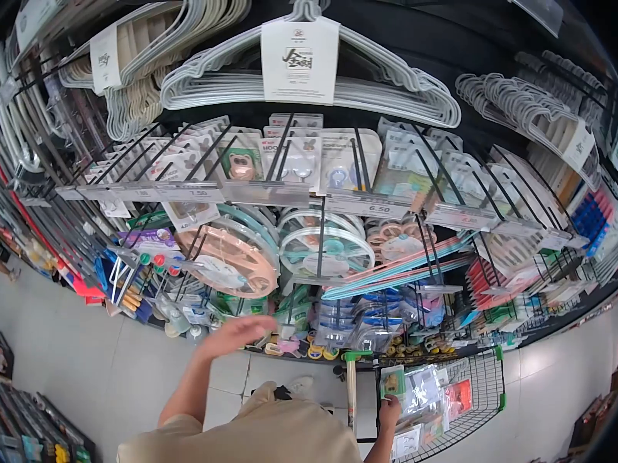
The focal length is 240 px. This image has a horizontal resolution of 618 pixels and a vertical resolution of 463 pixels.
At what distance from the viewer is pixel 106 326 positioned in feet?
4.59

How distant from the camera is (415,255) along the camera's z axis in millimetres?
731

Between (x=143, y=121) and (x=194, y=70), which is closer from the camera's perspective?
(x=194, y=70)

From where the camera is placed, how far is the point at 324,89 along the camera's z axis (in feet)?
0.85

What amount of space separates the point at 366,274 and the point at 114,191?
0.69m

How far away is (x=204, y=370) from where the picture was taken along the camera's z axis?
369 millimetres

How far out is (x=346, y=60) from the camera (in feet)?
1.40

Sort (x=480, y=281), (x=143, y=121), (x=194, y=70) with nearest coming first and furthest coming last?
(x=194, y=70), (x=143, y=121), (x=480, y=281)

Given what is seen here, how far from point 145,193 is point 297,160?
0.944 ft

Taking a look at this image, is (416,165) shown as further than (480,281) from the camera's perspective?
No

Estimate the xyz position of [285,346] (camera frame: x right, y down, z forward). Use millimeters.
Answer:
(-120, 622, 1167)

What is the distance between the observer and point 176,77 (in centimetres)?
24.7

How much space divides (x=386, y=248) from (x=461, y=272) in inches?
25.88

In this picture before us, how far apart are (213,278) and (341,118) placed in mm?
626

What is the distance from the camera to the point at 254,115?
0.57 metres

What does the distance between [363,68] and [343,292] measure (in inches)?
25.04

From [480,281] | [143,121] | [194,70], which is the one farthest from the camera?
[480,281]

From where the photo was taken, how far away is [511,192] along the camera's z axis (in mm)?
387

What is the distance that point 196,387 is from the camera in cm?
35.0

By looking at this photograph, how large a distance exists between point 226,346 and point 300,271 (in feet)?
1.52

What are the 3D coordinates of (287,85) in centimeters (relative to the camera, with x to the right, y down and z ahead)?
(-2.4, -18.5, 25.9)

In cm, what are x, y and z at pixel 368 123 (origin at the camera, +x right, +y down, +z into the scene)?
(15.5, -27.7, 55.1)
